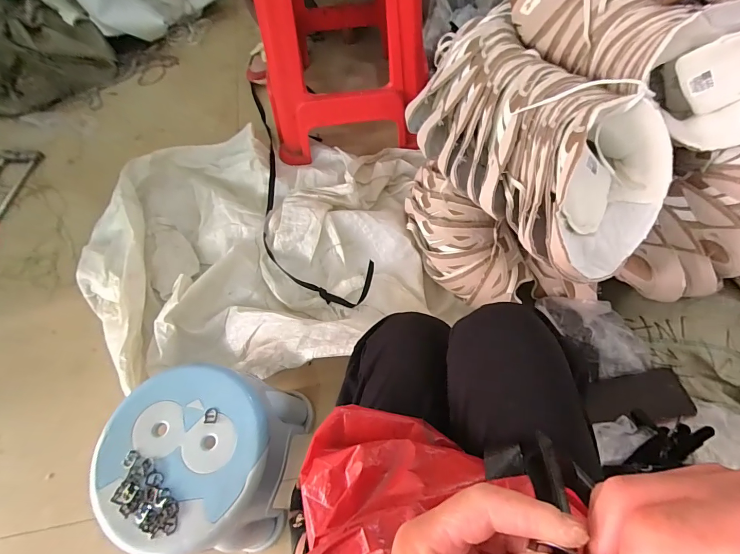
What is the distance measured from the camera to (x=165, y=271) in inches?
30.85

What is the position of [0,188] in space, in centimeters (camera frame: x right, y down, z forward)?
(-91.9, -22.0, 91.3)

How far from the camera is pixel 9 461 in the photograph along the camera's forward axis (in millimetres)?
698

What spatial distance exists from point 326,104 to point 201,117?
479mm

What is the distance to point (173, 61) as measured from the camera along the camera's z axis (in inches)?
45.61

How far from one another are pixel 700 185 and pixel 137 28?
4.770ft

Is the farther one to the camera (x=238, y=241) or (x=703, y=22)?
(x=238, y=241)

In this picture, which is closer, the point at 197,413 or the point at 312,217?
the point at 197,413

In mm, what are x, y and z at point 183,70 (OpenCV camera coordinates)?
(-580, -645, 1144)

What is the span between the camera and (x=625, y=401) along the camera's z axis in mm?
580

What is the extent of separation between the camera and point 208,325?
72.4cm

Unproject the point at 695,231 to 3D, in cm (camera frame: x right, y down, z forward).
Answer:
(47.6, -6.7, 53.7)

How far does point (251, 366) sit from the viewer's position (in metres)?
0.690

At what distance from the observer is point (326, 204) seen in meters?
0.811

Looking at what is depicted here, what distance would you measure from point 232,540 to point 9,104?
1.259 m

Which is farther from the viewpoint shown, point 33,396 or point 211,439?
point 33,396

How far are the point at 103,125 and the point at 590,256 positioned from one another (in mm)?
1234

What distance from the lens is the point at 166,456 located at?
1.608 ft

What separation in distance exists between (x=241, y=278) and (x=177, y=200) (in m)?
0.292

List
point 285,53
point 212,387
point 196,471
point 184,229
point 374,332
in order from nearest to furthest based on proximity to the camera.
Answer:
1. point 374,332
2. point 196,471
3. point 212,387
4. point 285,53
5. point 184,229

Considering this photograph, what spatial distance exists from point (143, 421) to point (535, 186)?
2.065ft

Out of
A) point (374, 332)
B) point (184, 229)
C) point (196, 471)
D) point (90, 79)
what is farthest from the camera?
point (90, 79)

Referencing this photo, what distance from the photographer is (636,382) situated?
1.912ft
